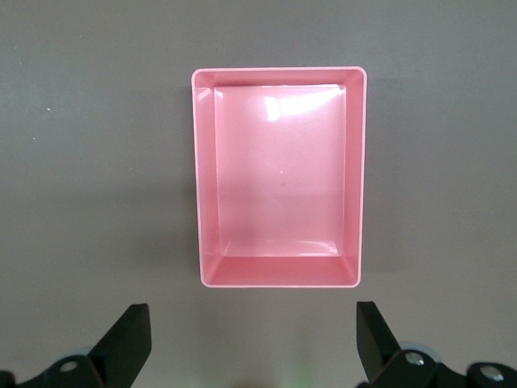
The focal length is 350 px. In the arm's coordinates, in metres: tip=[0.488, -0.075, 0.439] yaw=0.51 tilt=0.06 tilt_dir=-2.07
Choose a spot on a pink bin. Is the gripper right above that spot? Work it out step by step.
Pink bin: pixel (280, 179)
Spot straight below the gripper: (280, 177)
Offset right in the picture ≈ -0.001 m
Offset up in the picture ≈ -0.004 m
Picture right, in the arm's axes = (cos(yaw), sin(yaw)) = (cos(0.51), sin(0.51)) = (0.873, 0.488)
Picture up, in the arm's axes = (-sin(yaw), cos(yaw)) = (-0.488, 0.873)
Move = offset right * picture right + offset up * picture up = -0.001 * (0.873, 0.488) + (-0.004) * (-0.488, 0.873) = (0.001, -0.004) m
Goal = tip + move = (0.488, -0.075) + (0.001, -0.004) = (0.489, -0.079) m
Distance to move = sqrt(0.001^2 + (-0.004)^2) = 0.004 m
Lined up (within 0.02 m)? 0.004 < 0.02, so yes
